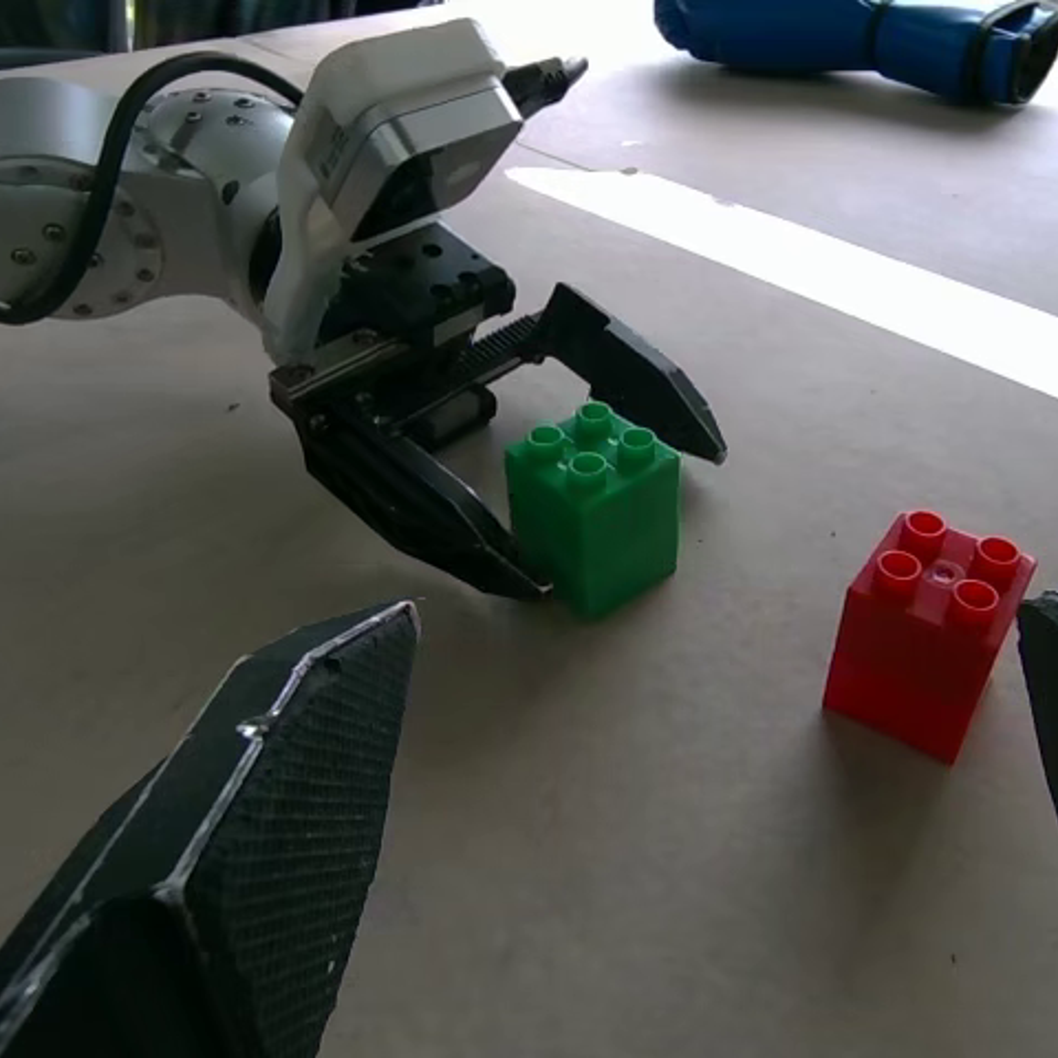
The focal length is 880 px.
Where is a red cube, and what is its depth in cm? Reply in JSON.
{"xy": [931, 605], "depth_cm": 17.5}
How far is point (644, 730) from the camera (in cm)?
19.6
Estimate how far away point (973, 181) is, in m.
0.45
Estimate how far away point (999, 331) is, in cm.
33.3
